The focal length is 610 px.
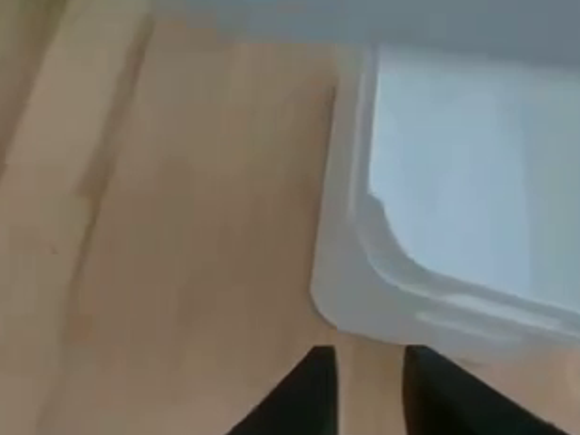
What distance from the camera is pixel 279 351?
0.982ft

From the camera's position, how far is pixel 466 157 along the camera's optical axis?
1.244 ft

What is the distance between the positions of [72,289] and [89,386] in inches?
1.80

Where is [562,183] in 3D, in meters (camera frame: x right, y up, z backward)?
(0.153, 0.019, -0.343)

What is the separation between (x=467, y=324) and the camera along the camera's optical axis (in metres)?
0.27

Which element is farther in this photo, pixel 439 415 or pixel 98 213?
pixel 98 213

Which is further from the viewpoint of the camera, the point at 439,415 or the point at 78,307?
the point at 78,307

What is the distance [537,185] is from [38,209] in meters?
0.27

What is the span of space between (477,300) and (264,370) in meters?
0.11

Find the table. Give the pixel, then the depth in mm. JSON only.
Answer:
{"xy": [204, 243], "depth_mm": 312}

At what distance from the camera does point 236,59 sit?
370mm

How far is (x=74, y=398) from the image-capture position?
0.853ft

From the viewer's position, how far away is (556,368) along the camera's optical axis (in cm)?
35.0

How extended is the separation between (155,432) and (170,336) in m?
0.04

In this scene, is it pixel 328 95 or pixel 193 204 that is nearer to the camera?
pixel 193 204

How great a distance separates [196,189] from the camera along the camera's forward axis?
0.32 metres

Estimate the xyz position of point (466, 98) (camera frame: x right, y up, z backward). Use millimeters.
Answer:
(113, 75, -395)

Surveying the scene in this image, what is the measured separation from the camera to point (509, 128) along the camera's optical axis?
0.39m
